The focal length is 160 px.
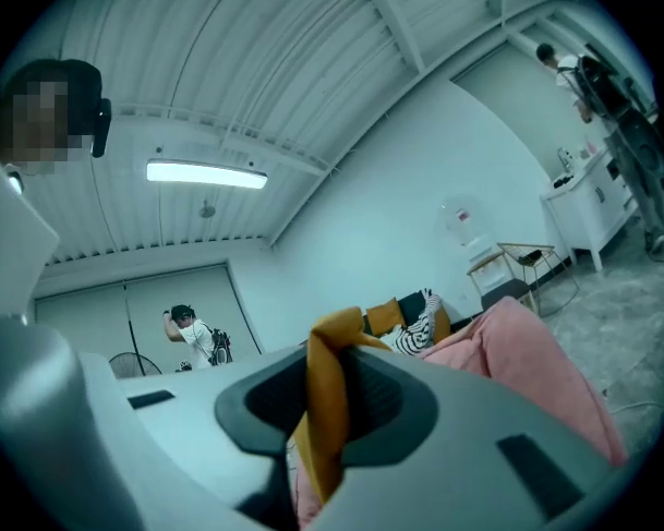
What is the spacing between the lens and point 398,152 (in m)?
1.670

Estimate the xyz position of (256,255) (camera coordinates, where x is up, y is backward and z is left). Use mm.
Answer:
(189, -3005, 1465)

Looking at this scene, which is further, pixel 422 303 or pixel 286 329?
pixel 286 329

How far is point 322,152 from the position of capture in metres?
2.039

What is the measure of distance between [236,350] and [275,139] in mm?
2953

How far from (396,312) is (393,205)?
1273 mm

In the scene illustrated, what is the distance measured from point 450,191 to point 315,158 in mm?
1784

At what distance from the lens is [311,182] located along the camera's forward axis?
7.849 feet

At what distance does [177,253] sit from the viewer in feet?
6.447

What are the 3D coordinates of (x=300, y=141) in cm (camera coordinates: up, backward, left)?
(154.9, -171.7, 38.8)

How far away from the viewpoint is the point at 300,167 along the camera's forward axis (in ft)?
6.195

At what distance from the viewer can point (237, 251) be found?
275.1 centimetres

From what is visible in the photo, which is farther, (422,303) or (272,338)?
(272,338)

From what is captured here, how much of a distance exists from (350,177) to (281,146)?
1.000 metres

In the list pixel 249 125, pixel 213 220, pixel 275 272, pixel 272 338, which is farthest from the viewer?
pixel 275 272

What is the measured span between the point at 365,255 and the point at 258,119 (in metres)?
2.018

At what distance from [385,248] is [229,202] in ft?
7.272

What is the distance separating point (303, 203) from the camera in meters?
2.575

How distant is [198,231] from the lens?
2095 millimetres

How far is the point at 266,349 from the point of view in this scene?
2292 mm

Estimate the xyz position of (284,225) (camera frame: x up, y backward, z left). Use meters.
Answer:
(0.754, -2.927, 0.895)

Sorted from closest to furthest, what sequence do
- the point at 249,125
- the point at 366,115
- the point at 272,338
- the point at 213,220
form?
the point at 249,125, the point at 366,115, the point at 213,220, the point at 272,338

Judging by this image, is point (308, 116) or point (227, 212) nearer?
point (308, 116)
